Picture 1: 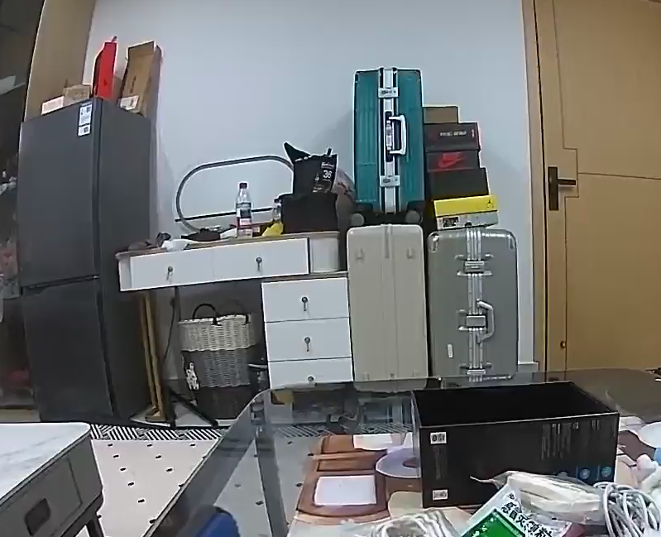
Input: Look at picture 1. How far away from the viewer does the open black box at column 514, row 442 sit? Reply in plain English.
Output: 0.37 m or so.
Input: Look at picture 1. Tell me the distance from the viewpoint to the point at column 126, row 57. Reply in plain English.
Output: Depth: 2.55 m.
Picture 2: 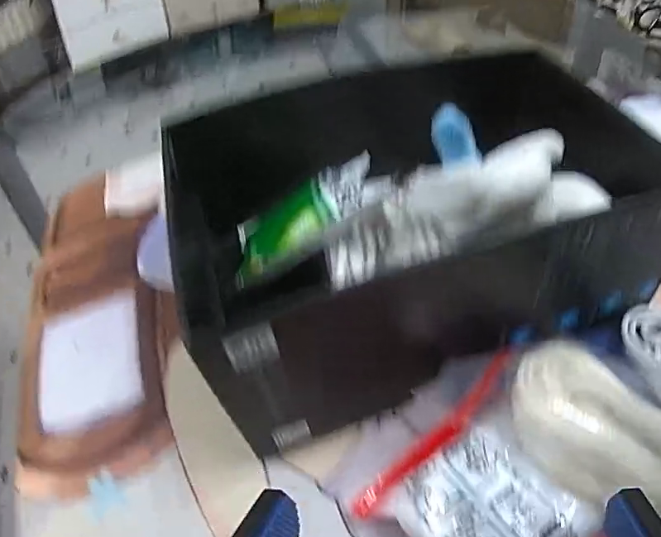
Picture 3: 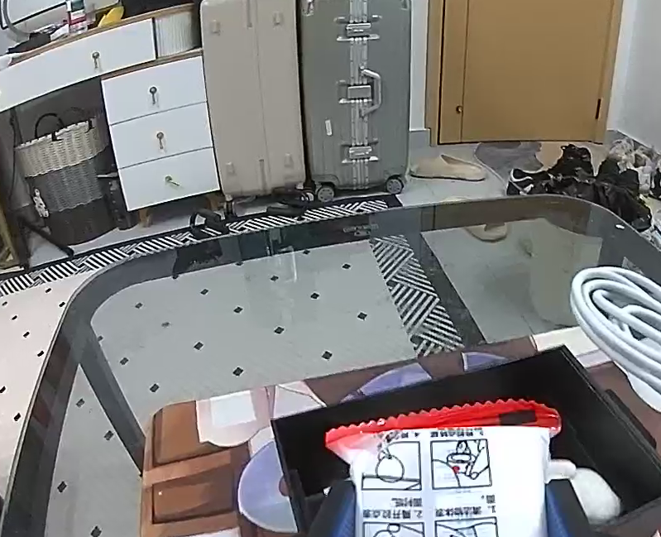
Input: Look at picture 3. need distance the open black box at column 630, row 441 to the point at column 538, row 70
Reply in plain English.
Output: It comes to 2.27 m.
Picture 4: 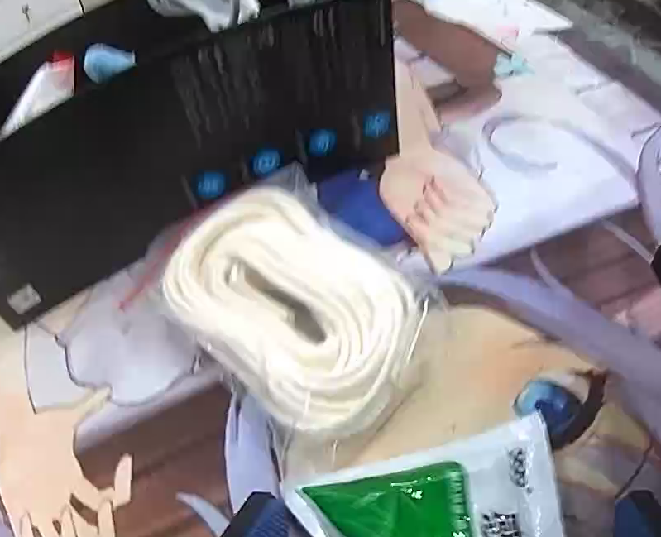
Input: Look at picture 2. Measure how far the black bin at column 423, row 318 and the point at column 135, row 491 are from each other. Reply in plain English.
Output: The distance is about 0.12 m.
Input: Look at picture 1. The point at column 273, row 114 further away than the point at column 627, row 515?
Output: yes
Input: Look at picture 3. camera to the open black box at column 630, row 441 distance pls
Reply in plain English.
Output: Estimated at 0.21 m.
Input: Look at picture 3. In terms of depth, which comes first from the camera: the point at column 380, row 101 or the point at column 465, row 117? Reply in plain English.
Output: The point at column 380, row 101, I think.
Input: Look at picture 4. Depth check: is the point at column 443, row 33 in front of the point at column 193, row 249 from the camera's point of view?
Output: no
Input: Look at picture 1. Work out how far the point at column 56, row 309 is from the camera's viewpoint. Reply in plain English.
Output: Approximately 2.09 m.
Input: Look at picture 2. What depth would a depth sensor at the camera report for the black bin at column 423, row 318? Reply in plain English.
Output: It's roughly 0.14 m from the lens.
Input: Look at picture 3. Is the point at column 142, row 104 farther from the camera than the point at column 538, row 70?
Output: no
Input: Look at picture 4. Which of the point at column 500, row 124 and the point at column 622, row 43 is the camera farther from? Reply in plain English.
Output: The more distant is the point at column 622, row 43.
